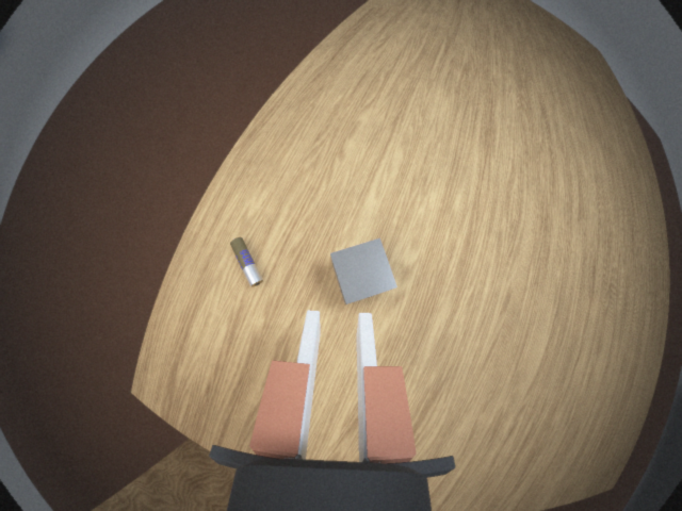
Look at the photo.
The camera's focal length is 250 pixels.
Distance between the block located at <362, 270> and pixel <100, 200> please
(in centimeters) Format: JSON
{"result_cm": 178.7}

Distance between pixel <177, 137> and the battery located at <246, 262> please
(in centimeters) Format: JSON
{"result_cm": 140.7}

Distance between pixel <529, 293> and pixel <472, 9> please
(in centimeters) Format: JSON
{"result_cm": 75.2}

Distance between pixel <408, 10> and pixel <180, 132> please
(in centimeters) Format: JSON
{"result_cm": 133.4}

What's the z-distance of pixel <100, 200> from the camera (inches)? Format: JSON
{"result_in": 41.6}

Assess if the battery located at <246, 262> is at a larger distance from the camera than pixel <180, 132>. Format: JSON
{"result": false}

